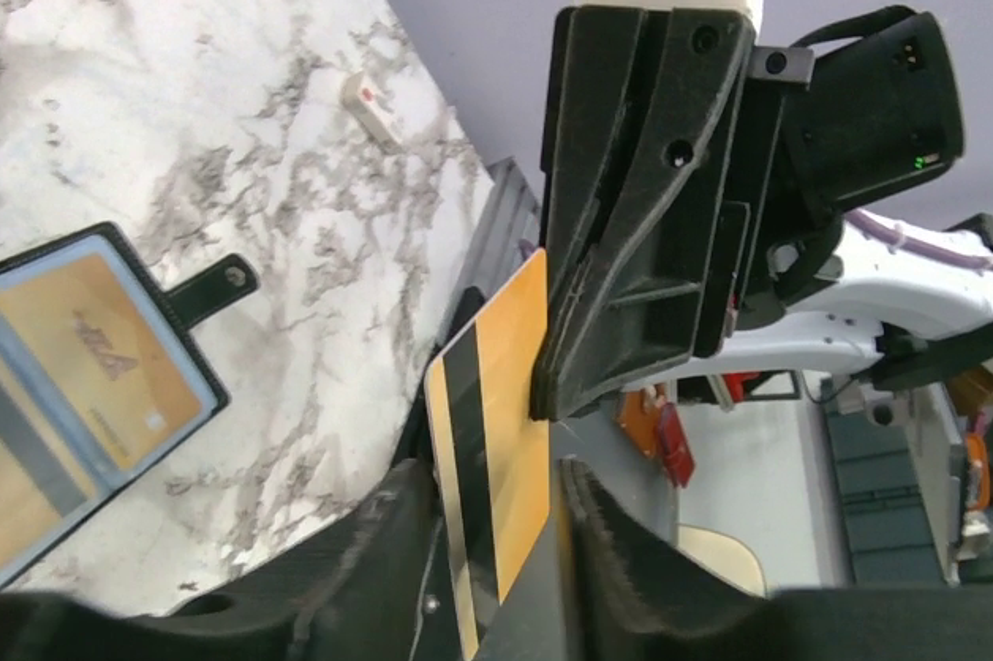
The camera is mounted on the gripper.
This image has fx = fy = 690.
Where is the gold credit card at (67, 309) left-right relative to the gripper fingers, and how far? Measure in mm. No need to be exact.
Left: 187 millimeters
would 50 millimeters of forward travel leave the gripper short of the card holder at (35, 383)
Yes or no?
Yes
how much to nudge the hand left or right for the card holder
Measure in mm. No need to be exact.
Left: 189 millimeters
